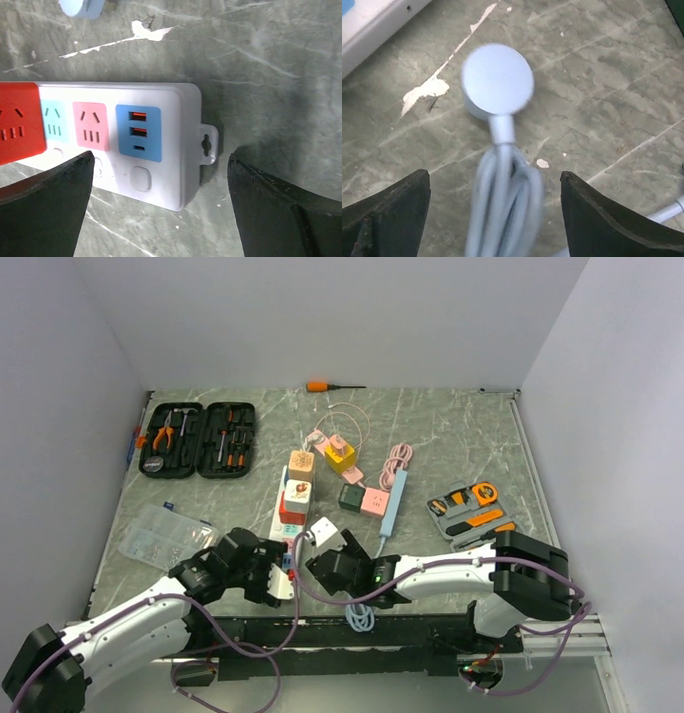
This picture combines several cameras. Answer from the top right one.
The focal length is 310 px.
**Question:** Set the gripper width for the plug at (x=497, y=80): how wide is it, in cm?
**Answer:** It's about 3.4 cm across.

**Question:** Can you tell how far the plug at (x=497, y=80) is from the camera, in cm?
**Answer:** Somewhere near 15.0 cm.

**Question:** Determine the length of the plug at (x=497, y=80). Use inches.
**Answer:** It measures roughly 1.9 in.

